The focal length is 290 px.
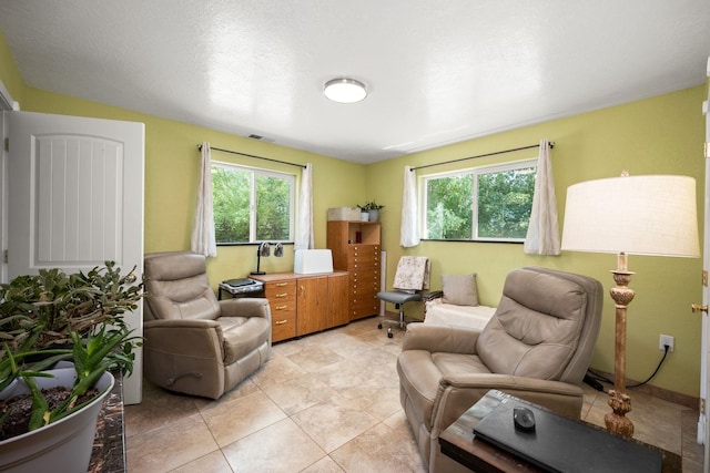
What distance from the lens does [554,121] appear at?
2.93 meters

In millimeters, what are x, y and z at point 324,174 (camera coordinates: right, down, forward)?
(-465, -946, 4422)

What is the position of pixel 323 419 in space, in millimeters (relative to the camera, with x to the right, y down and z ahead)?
(-219, 1269, 2014)

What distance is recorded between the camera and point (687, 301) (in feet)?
7.43

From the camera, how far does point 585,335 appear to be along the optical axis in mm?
1466

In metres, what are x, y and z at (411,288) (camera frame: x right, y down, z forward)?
(0.76, 0.70, 3.92)

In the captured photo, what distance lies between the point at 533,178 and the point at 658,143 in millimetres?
961

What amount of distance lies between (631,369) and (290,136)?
4116 mm

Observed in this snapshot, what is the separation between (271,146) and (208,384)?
2.86 m

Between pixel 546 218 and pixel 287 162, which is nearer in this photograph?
pixel 546 218

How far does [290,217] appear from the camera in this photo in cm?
417

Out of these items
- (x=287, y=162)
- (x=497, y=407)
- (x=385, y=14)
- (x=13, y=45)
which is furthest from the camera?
(x=287, y=162)

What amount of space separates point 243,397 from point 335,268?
225 centimetres

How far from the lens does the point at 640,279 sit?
2.45 m

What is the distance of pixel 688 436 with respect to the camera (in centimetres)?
190

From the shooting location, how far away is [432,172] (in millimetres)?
4012

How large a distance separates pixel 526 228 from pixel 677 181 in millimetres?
2239

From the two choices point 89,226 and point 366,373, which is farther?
point 366,373

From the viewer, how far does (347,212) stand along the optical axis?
4242 mm

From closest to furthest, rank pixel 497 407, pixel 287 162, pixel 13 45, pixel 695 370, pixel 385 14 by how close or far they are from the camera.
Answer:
1. pixel 497 407
2. pixel 385 14
3. pixel 13 45
4. pixel 695 370
5. pixel 287 162

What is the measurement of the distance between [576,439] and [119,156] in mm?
2953

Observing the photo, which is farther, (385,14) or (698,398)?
(698,398)

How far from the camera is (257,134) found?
11.6 ft
